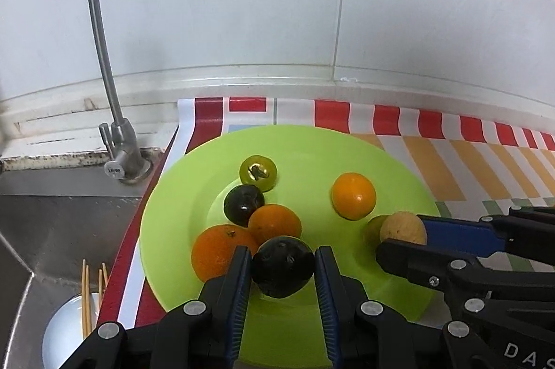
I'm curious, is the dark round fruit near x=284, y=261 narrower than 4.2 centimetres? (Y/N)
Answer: Y.
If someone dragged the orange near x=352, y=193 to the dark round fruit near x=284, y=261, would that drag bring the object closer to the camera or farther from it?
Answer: closer
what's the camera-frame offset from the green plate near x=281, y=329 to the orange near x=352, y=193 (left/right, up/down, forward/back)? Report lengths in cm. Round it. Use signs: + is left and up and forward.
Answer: -5, 7, 6
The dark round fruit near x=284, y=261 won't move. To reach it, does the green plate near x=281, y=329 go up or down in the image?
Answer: up
